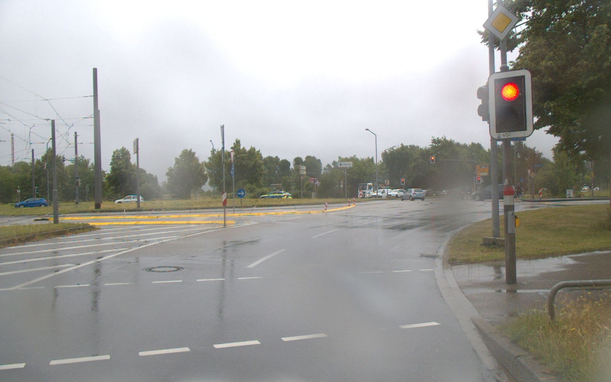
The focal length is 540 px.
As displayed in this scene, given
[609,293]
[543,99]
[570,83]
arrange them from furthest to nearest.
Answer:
[543,99], [570,83], [609,293]

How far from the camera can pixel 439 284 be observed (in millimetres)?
8633

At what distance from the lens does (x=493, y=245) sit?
1238cm

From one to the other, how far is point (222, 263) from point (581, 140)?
1713 centimetres

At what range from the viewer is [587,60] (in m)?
15.4

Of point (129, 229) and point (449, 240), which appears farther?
point (129, 229)

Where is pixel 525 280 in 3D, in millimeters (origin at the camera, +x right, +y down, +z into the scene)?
(3534, 1371, 8602)

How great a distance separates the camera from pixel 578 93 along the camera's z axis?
15415 mm

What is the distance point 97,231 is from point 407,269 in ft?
39.2

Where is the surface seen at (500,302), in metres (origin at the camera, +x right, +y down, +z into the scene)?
(2.62, 1.42, 7.18)

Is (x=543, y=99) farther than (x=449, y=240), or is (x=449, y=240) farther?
(x=543, y=99)

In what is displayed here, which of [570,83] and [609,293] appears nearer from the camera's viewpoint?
[609,293]

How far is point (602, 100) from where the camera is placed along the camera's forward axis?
1597 cm

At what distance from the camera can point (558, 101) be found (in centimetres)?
1542

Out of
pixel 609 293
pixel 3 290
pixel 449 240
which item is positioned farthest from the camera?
pixel 449 240

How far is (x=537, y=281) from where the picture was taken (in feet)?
28.2

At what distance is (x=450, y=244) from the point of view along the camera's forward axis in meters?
13.3

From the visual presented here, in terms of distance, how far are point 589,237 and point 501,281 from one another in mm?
7799

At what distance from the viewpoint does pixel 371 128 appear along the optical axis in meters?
45.1

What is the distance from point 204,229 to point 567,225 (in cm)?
1274

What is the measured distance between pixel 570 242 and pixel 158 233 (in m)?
12.3

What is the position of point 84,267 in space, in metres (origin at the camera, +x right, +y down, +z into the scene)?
(-4.17, 1.36, 10.23)

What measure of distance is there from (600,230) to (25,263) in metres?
16.2
